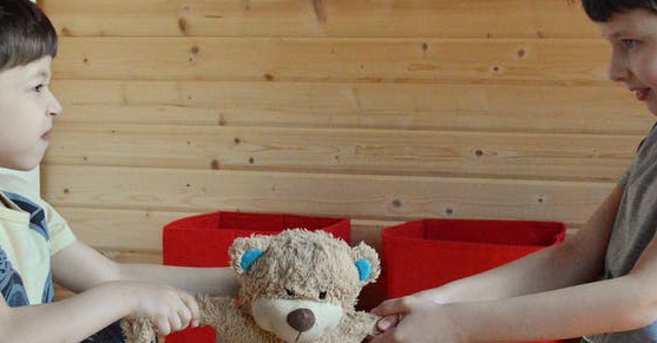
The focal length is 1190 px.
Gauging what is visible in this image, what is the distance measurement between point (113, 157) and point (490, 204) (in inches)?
35.3

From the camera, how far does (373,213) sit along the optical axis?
104 inches

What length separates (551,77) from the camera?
2513 mm

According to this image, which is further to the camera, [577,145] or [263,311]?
[577,145]

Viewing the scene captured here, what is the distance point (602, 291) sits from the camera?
1321mm

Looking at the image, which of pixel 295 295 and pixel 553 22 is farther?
pixel 553 22

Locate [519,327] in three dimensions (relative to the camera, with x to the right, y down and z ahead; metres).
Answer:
(0.22, 0.18, 1.35)

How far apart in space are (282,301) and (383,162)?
134 centimetres

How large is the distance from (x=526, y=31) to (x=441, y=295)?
115 cm

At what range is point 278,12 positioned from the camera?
2.66 metres

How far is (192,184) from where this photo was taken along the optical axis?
276 centimetres

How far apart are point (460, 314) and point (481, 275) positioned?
0.71 ft

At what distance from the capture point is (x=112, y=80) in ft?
9.18

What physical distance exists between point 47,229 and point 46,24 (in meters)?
0.26

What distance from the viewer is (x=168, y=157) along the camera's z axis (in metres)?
2.77

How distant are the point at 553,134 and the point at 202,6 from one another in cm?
84

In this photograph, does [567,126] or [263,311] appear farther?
[567,126]

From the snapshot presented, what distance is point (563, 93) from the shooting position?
2.51 meters

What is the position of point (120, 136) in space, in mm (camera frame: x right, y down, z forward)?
(-491, -84, 2805)

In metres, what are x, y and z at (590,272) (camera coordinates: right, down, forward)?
(0.35, 0.13, 1.58)

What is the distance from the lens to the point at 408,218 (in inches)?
103
